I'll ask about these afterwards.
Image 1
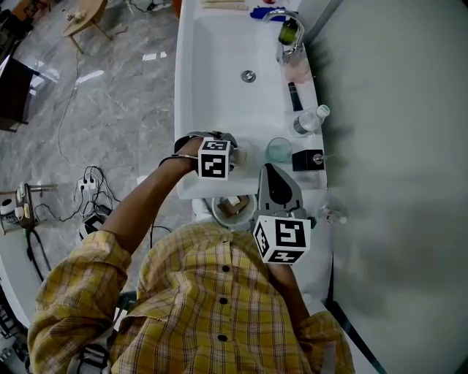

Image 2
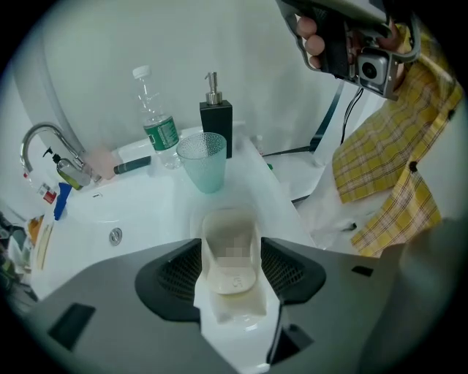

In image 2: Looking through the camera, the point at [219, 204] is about 20.2 cm away.
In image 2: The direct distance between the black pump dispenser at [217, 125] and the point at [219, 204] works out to 15.8 cm.
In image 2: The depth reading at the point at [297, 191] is 66.1 cm.
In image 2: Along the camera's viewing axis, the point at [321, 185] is 32.3 cm out.
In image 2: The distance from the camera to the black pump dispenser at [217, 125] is 20.4 cm.
